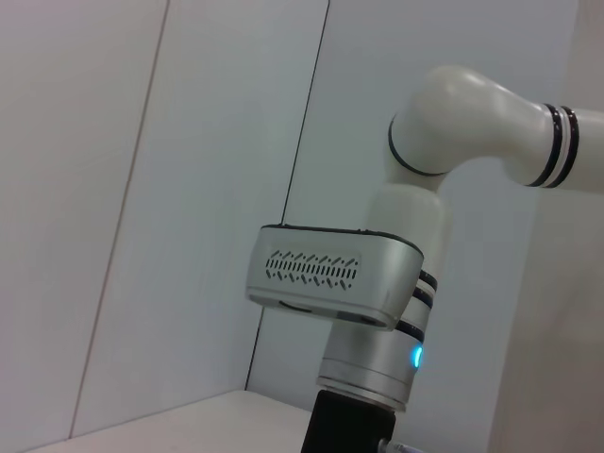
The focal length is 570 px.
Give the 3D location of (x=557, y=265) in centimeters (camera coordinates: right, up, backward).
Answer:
(78.5, -11.0, -174.3)

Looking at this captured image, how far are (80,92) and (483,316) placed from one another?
0.671 metres

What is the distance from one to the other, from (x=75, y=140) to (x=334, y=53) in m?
0.566

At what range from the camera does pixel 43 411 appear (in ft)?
1.864

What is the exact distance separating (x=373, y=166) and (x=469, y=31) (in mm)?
260

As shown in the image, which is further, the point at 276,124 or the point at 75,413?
the point at 276,124

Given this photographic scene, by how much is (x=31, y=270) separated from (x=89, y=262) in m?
0.070

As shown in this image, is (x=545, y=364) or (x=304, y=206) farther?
(x=545, y=364)

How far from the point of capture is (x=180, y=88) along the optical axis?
2.160 ft

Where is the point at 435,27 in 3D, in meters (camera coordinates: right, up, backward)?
(0.226, 0.327, -0.940)

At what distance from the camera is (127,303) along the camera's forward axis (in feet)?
2.136

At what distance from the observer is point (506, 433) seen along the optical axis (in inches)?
68.94

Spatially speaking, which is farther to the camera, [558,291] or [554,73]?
[558,291]

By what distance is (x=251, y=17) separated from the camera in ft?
2.522

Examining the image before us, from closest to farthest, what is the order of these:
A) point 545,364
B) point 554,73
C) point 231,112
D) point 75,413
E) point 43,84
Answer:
1. point 43,84
2. point 75,413
3. point 231,112
4. point 554,73
5. point 545,364

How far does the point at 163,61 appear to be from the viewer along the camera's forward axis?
2.046ft

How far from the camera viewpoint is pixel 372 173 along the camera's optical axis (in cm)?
95.5

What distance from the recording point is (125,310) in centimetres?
65.0

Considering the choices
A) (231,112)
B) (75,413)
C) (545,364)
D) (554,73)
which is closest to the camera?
(75,413)

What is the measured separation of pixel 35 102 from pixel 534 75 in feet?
2.400

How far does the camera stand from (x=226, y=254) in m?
0.834

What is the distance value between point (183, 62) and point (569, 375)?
1.534m

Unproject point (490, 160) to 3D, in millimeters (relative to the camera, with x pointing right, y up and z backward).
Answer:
(306, 108, -912)
